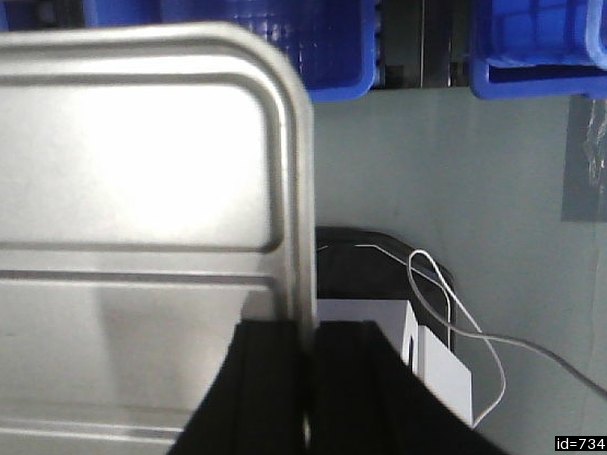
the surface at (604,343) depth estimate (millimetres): 1015
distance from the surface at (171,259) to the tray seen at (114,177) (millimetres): 24
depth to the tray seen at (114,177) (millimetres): 129
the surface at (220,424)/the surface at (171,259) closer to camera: surface at (220,424)
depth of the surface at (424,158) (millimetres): 1004
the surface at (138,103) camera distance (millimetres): 126
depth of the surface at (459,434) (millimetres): 80
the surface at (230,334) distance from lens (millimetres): 133
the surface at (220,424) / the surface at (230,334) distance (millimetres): 49
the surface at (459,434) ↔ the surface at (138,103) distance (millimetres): 96
